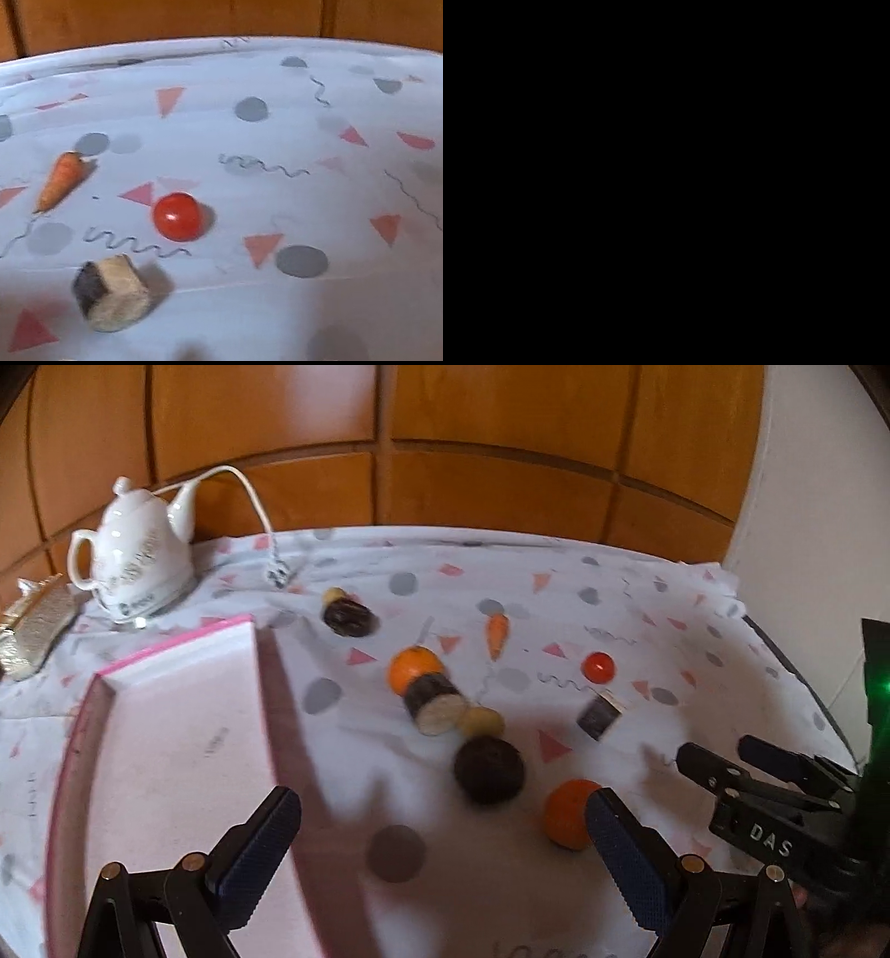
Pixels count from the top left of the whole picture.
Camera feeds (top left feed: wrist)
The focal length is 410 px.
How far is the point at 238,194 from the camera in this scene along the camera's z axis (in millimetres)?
283

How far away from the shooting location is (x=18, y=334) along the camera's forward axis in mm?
182

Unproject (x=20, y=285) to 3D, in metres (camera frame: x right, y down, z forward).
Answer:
(-0.116, 0.057, 0.211)

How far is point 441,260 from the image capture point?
0.23 m

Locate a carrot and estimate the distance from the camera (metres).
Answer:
(61, 177), 0.282 metres

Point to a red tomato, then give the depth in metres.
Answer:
(176, 216), 0.236 metres

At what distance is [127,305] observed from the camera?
0.18 m

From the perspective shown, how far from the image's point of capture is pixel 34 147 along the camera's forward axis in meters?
0.34

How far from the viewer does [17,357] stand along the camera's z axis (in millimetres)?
170

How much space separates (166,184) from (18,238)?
0.362 ft

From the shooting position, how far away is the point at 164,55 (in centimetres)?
47.4

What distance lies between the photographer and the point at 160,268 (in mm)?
224

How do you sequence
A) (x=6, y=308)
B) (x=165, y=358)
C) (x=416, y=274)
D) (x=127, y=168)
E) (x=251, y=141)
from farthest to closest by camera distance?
(x=251, y=141) → (x=127, y=168) → (x=416, y=274) → (x=6, y=308) → (x=165, y=358)

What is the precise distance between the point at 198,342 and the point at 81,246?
0.10 m

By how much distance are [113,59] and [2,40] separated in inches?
6.25

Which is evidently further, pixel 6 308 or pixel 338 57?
pixel 338 57

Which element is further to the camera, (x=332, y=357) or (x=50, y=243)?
(x=50, y=243)

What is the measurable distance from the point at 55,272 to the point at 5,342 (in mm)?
54

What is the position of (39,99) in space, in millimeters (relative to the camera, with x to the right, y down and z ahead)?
(-195, -95, 412)
